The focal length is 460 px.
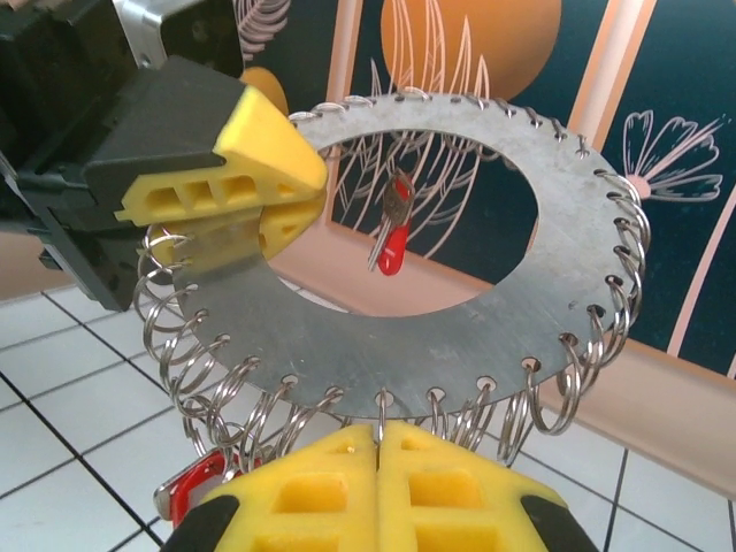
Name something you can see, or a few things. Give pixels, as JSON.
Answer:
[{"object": "keyring", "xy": [581, 217]}, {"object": "red tag", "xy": [393, 236]}]

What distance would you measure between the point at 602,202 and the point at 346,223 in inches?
23.44

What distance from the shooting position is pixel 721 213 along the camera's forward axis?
447mm

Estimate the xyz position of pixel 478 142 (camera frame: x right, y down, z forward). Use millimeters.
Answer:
(39, -49, 159)

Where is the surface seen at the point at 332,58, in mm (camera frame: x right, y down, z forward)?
(-51, -324, 658)

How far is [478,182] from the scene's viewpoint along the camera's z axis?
580 millimetres

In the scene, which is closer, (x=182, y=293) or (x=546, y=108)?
(x=182, y=293)

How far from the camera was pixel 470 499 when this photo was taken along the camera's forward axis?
6.8cm

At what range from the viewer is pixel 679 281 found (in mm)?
482

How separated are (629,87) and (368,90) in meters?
0.328

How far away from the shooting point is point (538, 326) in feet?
0.366

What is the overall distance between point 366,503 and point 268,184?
0.102 metres

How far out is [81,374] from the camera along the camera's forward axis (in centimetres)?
48.0

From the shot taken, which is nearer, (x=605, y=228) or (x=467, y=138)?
(x=605, y=228)

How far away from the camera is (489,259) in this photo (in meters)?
0.597

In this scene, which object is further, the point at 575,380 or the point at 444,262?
the point at 444,262

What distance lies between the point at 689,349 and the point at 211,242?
53.9 cm

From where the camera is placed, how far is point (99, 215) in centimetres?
13.4
